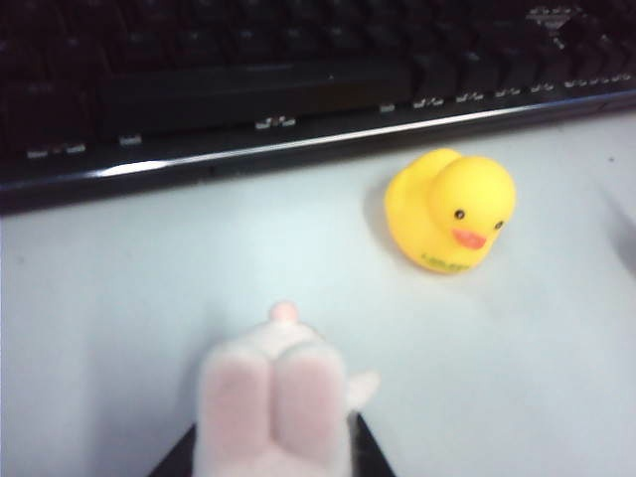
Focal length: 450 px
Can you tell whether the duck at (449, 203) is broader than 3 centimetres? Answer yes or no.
yes
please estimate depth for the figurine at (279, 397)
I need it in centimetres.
8 centimetres.
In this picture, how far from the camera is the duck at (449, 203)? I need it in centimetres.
15 centimetres, roughly.
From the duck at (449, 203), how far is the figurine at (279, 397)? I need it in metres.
My estimate is 0.09 metres.
